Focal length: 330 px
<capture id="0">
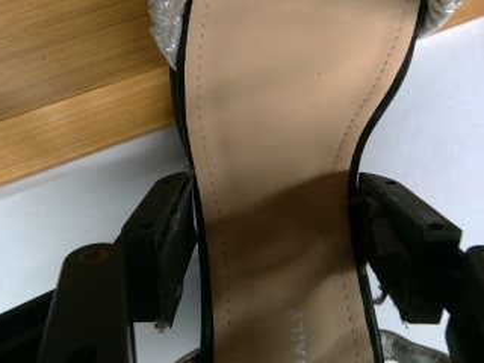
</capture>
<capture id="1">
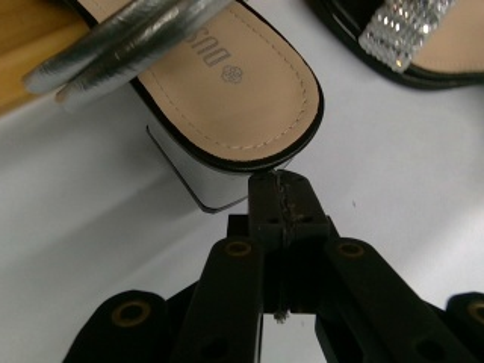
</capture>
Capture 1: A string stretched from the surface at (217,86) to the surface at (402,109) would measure 5 inches.
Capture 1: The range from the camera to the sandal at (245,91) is 4 inches.
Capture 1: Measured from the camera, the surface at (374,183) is 7 inches away.
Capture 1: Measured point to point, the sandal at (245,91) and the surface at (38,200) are 4 inches apart.
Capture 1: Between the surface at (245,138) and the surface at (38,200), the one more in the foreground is the surface at (245,138).
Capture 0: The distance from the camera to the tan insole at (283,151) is 4 inches.
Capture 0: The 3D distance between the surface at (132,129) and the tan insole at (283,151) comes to 2 inches.
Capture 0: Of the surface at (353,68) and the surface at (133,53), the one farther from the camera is the surface at (133,53).
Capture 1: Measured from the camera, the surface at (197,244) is 6 inches away.
